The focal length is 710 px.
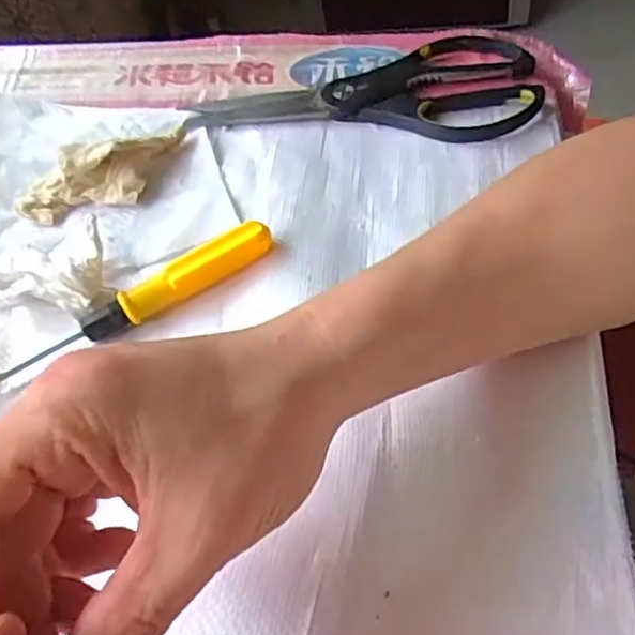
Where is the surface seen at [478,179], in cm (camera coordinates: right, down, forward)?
(9.2, -7.9, 38.9)

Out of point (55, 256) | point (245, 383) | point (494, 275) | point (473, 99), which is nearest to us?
point (245, 383)

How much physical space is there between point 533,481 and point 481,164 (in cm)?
18.8

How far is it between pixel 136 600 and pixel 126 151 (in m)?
0.280

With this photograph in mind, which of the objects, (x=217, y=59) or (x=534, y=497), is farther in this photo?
(x=217, y=59)

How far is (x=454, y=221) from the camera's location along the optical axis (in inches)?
11.00

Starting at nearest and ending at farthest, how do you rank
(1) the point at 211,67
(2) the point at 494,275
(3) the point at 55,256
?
(2) the point at 494,275 → (3) the point at 55,256 → (1) the point at 211,67

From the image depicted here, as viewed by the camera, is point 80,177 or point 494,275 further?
point 80,177

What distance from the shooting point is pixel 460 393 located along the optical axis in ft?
1.009

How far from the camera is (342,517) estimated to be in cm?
28.8

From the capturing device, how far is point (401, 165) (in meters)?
0.402

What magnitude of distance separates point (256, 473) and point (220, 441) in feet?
0.046

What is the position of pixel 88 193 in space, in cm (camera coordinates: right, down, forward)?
(-12.8, -7.2, 41.0)

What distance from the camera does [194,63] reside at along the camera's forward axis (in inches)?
19.22

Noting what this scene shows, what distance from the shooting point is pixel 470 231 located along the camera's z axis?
271 millimetres

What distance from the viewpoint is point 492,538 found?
0.275m

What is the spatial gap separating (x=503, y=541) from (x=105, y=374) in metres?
0.165

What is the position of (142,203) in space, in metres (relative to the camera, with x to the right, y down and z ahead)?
(-0.098, -0.066, 0.410)

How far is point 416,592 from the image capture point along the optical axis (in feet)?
0.880

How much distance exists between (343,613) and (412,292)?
0.399 feet

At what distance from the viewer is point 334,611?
27.0cm
